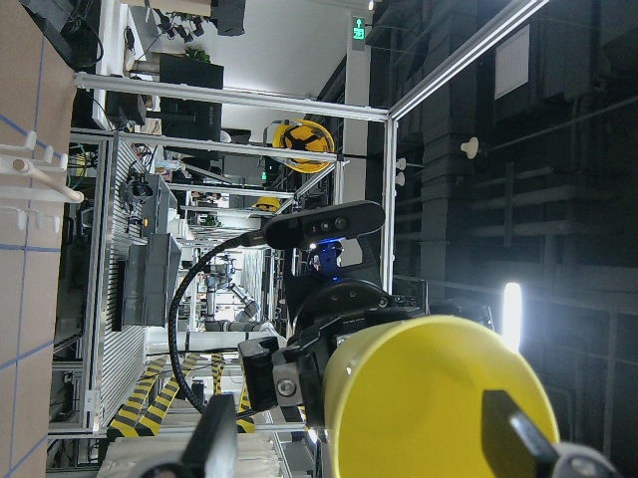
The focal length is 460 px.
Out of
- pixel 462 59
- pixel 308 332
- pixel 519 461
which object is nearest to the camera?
pixel 519 461

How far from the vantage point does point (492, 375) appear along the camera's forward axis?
0.18m

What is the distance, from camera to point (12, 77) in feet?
2.91

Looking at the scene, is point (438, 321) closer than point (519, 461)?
No

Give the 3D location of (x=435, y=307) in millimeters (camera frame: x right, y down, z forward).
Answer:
(71, 42, 290)

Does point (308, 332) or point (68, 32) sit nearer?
point (308, 332)

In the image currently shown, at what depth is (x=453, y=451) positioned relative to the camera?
0.610 feet

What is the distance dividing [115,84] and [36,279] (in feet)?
1.84

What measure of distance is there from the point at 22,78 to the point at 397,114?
3.052 ft

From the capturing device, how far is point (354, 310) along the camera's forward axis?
0.30 m

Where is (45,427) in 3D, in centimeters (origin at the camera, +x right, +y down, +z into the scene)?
(-71.0, 48.1, 118.2)

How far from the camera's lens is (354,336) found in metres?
0.22

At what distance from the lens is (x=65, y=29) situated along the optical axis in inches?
46.07

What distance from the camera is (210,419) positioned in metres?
0.13

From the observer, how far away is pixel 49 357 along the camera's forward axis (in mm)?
1184

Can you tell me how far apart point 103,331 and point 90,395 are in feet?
0.79

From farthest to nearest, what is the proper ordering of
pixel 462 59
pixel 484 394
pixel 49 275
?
pixel 49 275, pixel 462 59, pixel 484 394

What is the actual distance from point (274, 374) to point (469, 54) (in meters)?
0.95

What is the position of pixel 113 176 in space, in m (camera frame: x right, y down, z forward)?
(-0.823, -0.253, 1.824)

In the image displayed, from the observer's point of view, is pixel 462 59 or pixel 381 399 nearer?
pixel 381 399

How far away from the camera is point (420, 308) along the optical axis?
310mm

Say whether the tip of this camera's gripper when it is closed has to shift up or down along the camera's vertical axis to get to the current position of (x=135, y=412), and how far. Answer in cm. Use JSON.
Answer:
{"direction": "down", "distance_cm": 70.3}

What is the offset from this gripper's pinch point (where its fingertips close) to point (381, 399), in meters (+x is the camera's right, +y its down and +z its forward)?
(0.013, 0.010, 0.035)

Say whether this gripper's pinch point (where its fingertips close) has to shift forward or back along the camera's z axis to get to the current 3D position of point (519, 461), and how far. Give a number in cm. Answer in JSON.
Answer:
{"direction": "back", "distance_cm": 4.1}

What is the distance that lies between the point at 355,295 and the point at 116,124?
6.447 feet

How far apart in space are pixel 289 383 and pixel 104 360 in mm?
1843

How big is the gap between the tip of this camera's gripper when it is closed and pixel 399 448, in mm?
48
